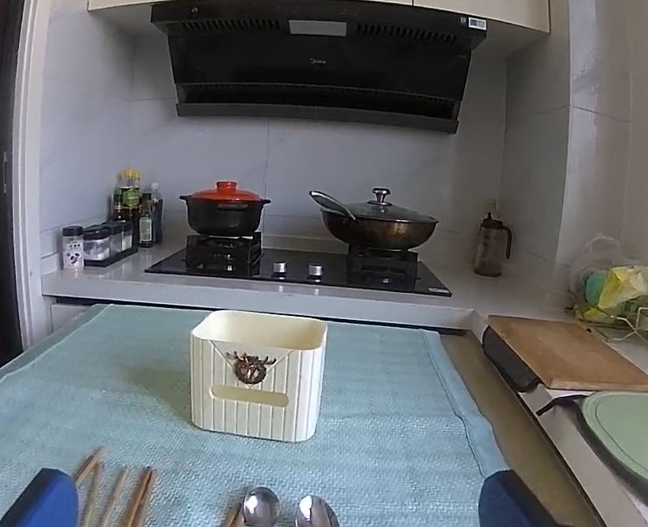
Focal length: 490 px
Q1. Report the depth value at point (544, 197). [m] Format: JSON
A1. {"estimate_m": 1.191}

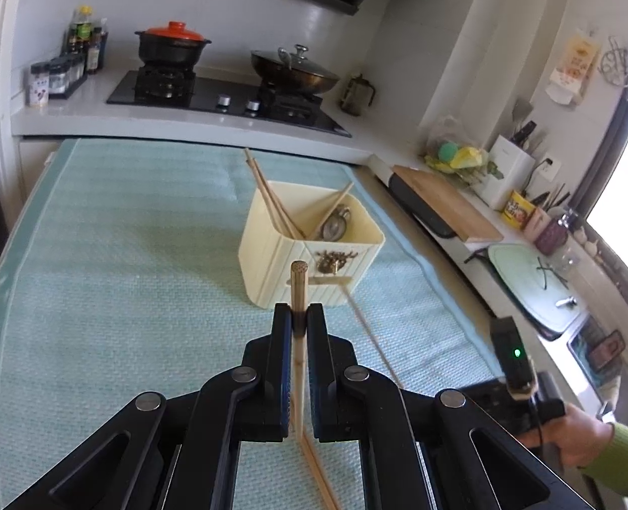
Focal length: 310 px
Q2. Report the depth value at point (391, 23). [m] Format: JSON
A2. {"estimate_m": 1.043}

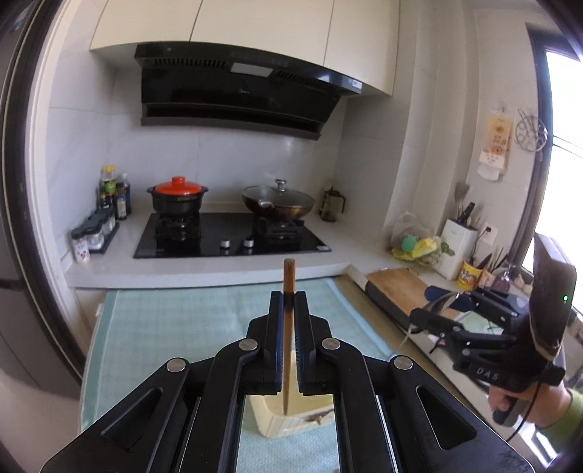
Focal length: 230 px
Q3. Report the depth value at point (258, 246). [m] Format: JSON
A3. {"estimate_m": 0.867}

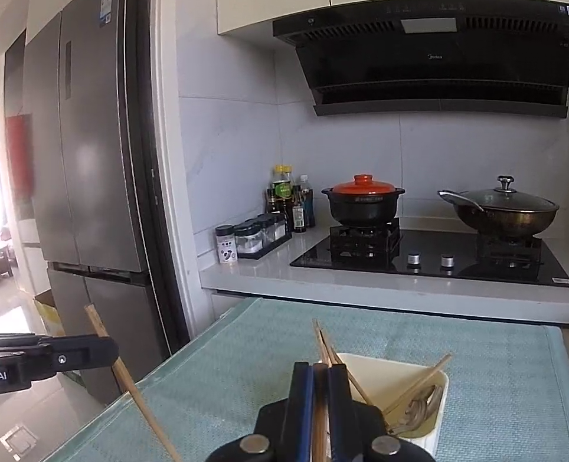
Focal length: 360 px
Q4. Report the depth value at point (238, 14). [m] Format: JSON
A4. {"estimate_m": 0.985}

